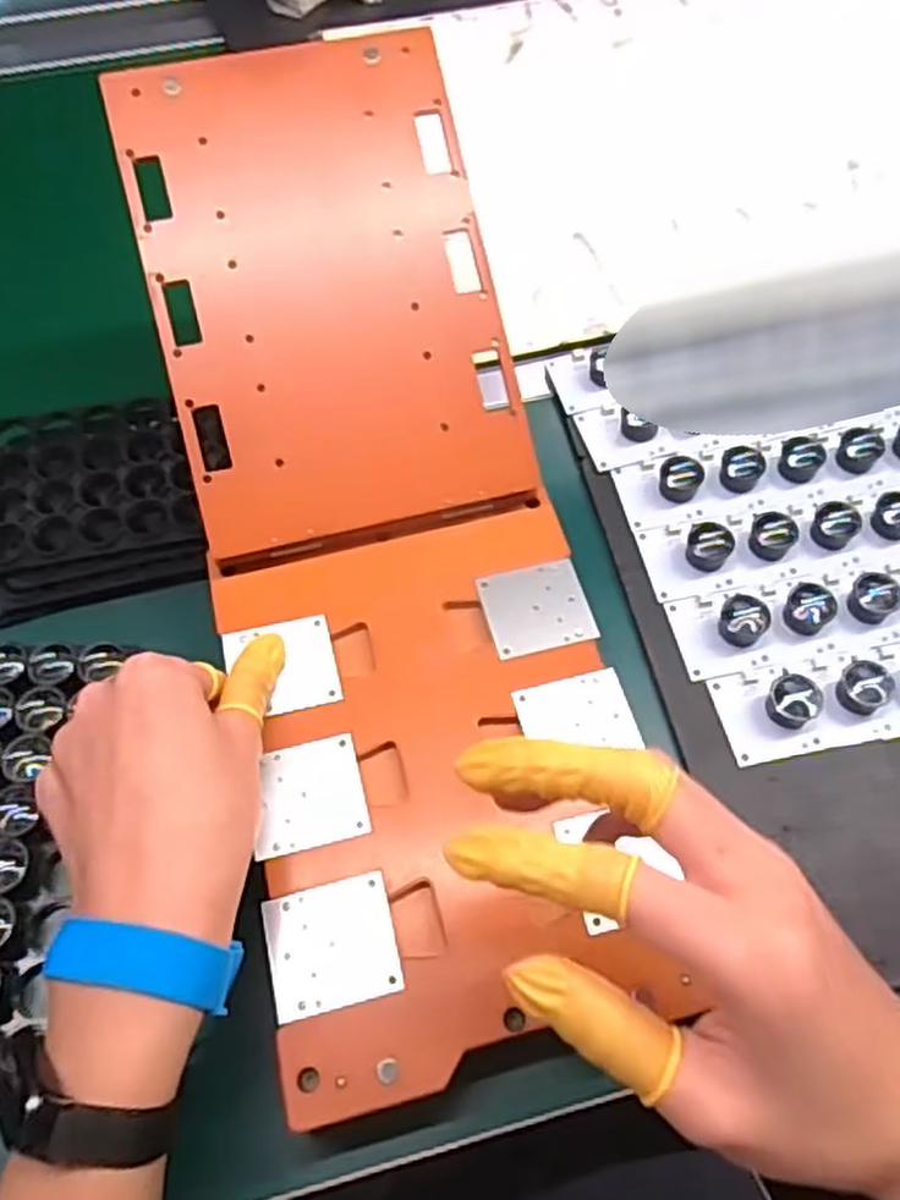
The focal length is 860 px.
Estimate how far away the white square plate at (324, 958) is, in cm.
32.6
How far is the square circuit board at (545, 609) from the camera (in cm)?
39.9
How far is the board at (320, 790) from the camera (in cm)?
35.6
